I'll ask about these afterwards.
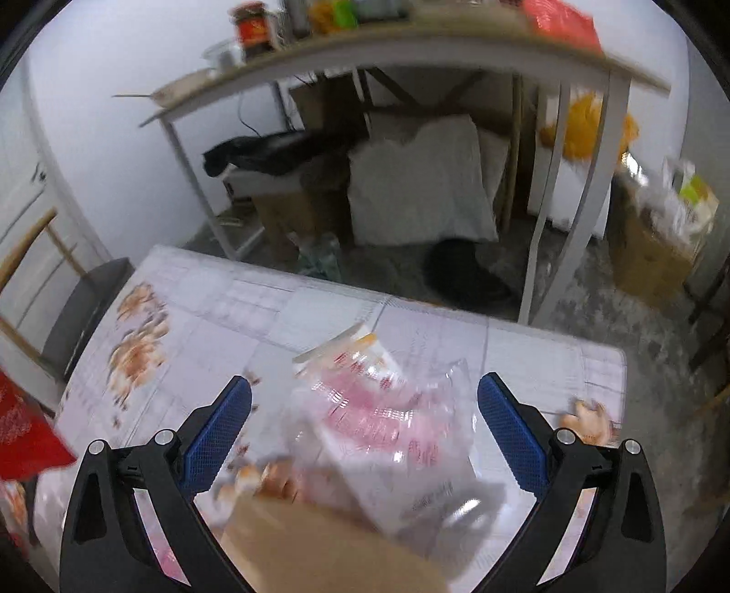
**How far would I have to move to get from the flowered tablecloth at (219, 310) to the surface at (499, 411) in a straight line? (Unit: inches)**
11.9 inches.

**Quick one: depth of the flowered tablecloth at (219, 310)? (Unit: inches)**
11.7 inches.

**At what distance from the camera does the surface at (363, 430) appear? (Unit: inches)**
6.0 inches.

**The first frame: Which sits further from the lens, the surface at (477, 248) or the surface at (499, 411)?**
The surface at (477, 248).

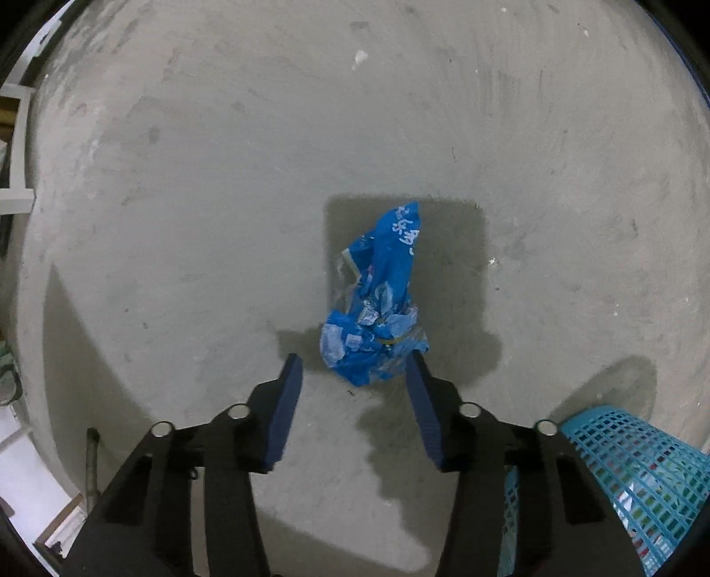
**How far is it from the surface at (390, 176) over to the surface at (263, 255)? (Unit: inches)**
3.4 inches.

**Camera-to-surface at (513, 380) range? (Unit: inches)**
6.2 inches.

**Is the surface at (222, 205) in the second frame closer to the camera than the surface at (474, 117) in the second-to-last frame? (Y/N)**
Y.

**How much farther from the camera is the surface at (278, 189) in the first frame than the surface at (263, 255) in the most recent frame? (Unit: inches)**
24.4 inches.

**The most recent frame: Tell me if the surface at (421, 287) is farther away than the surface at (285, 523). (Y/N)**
N.

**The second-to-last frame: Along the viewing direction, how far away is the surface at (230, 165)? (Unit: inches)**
32.6 inches.

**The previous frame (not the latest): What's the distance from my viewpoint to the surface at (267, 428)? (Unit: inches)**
8.0 inches.

